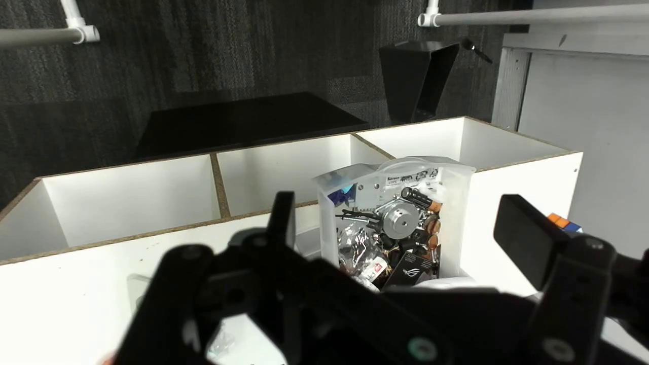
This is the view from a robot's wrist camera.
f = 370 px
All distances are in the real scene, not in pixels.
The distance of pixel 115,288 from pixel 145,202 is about 0.304 m.
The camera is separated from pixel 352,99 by 1.314 m.
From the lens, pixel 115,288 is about 0.457 m away.
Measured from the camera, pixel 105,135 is 1.111 m away.
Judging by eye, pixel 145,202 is 0.729 m from the camera.
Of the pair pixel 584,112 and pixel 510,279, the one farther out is pixel 584,112.
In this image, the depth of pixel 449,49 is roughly 1.058 m.
